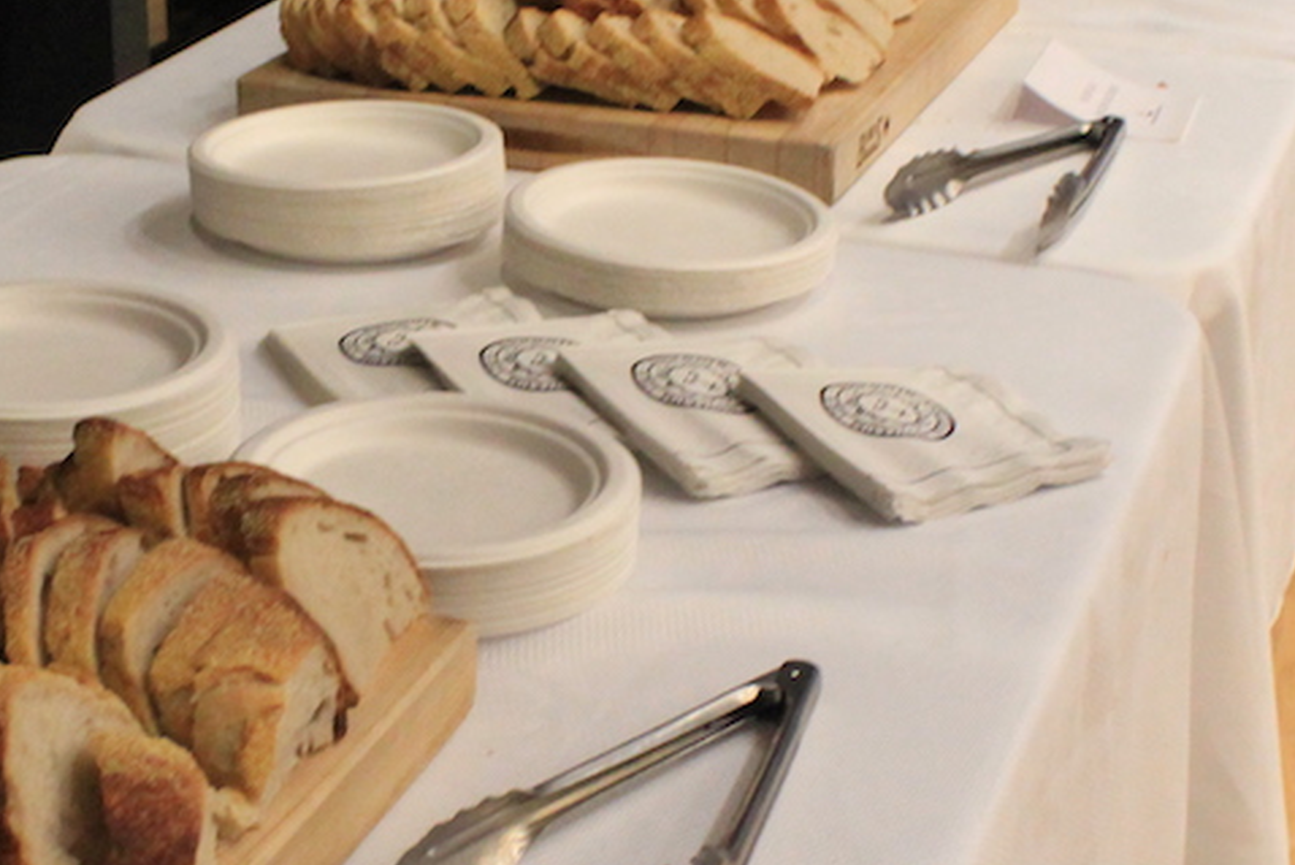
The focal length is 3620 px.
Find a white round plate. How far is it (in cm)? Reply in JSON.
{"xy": [467, 478], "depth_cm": 162.4}
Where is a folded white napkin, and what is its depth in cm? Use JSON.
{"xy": [919, 437], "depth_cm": 169.2}
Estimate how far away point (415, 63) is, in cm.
218.8
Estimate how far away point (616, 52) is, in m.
2.129
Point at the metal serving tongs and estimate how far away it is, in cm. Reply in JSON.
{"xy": [610, 771], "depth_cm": 141.2}
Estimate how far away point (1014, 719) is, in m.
1.476
